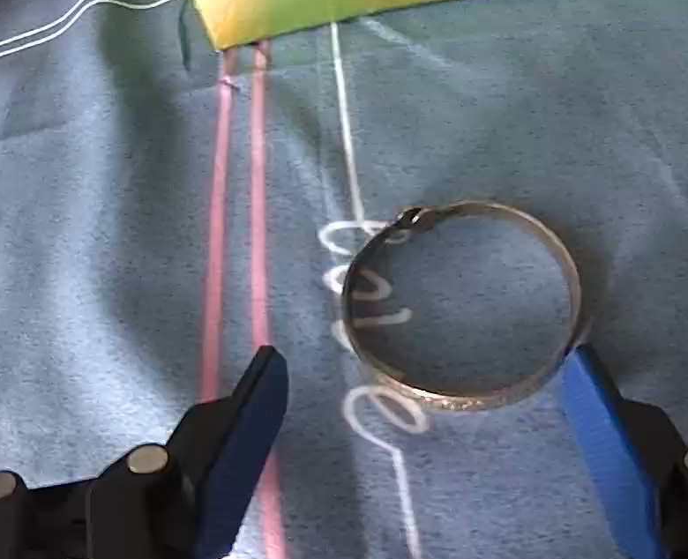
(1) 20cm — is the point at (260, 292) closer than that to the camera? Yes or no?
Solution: yes
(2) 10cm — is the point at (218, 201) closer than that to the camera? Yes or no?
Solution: no
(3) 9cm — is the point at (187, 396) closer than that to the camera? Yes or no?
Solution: no
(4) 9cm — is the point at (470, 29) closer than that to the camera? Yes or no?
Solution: no
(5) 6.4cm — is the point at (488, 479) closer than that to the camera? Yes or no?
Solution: no
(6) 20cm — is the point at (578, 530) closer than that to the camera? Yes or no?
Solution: yes
